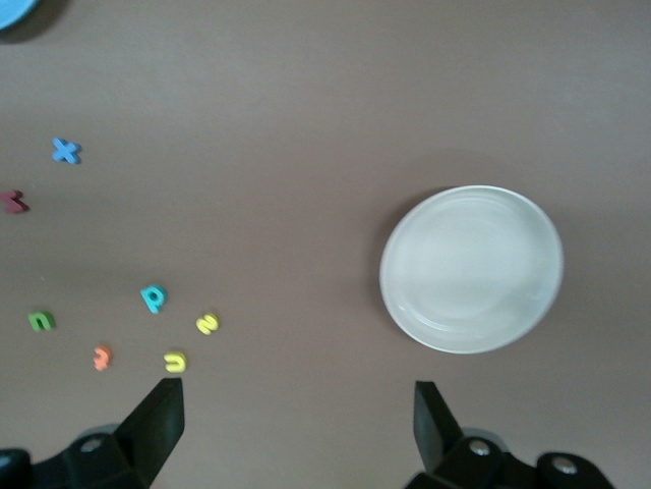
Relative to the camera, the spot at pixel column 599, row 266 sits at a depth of 451 mm.
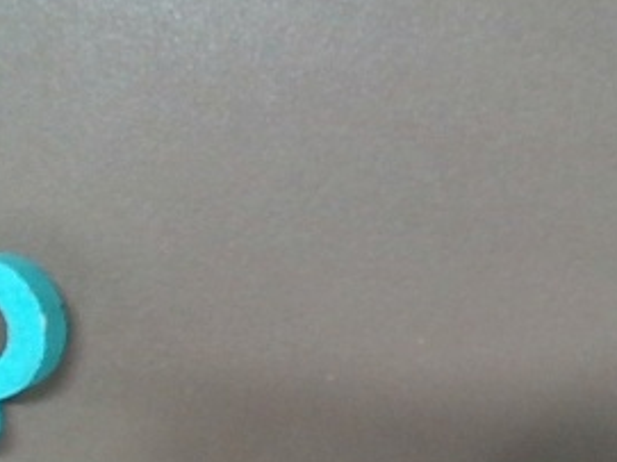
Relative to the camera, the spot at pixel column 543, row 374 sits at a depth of 143 mm.
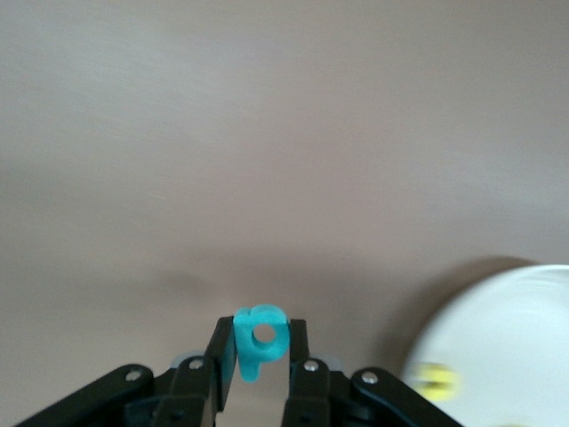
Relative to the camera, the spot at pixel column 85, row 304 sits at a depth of 220 mm.
